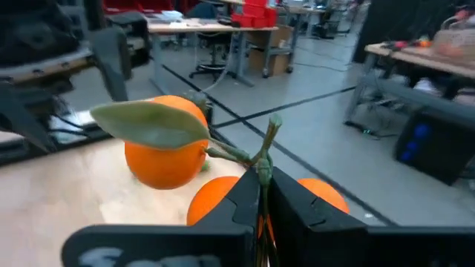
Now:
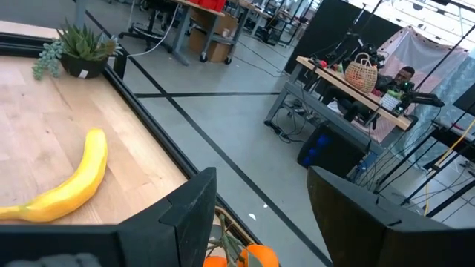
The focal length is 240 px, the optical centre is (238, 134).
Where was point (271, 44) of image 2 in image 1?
[330, 38]
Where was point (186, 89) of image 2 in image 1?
[257, 108]
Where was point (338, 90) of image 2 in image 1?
[426, 69]
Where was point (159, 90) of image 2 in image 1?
[233, 117]
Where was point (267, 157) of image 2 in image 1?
[357, 160]
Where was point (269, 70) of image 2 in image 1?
[335, 66]
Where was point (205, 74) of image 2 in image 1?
[272, 89]
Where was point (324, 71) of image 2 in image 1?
[404, 52]
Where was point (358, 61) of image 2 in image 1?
[447, 28]
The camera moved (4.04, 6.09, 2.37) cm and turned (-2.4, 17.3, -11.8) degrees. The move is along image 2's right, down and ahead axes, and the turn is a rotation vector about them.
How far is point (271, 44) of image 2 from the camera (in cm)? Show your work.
Match in image 1: (330, 38)
Lens distortion: small
Without the rotation = (330, 38) rotated by (2.4, -17.3, 11.8) degrees = (272, 47)
Disparity in y = 47 - 44 = 3 px, too small to triangulate
Depth by eye ≈ 623.5 cm
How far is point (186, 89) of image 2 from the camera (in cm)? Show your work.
Match in image 1: (257, 108)
Lens distortion: small
Without the rotation = (257, 108) rotated by (2.4, -17.3, 11.8) degrees = (190, 94)
Disparity in y = 94 - 89 = 5 px, too small to triangulate
Depth by eye ≈ 262.1 cm
